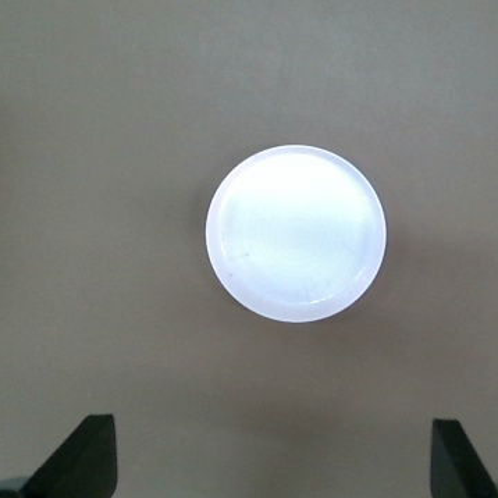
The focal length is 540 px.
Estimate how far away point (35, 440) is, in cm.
61.9
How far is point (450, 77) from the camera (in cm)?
53.4
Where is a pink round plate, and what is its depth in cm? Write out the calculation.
Location: (295, 234)
Edge pixels: (205, 233), (386, 233)
Apparent size = 386 − 205 = 181 px
Real size ≈ 18.6 cm
Distance from the camera = focal length × real size ÷ apparent size = 540 × 18.6 ÷ 181 = 55.5 cm
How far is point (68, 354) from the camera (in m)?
0.599
